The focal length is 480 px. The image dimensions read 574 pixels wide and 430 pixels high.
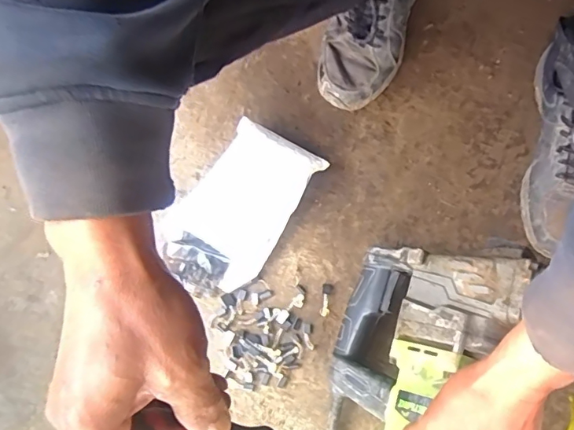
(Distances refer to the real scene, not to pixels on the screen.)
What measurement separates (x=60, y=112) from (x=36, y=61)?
0.079 feet

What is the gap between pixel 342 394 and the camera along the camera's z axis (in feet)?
1.74

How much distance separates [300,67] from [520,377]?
50.6 cm

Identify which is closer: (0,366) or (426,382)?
(426,382)

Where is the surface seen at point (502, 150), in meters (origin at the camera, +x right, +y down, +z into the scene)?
(0.291, -0.086, 0.622)

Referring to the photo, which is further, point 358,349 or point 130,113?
point 358,349

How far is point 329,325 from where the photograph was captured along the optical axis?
591 mm

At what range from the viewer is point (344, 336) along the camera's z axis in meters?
0.56

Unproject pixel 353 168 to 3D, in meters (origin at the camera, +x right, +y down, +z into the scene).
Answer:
(0.091, -0.061, 0.639)

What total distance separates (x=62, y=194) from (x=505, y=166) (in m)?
0.54

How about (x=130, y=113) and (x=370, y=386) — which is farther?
(x=370, y=386)

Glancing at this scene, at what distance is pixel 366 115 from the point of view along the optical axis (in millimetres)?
659

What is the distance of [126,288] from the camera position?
0.27m

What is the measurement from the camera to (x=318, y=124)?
0.66 metres

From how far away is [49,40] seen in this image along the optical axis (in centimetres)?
25.0

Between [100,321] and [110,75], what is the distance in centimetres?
12.4

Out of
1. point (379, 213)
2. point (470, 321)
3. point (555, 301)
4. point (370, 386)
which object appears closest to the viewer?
point (555, 301)

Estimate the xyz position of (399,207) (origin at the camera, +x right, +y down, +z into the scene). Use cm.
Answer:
(15.1, -0.9, 62.2)

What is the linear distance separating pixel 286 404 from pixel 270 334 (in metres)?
0.09

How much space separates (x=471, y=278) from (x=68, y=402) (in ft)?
1.16

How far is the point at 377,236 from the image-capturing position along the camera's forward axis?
61.2 centimetres

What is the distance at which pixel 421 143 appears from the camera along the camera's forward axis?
2.101 ft

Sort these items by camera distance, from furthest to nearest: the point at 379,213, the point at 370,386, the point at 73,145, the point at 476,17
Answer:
the point at 476,17, the point at 379,213, the point at 370,386, the point at 73,145
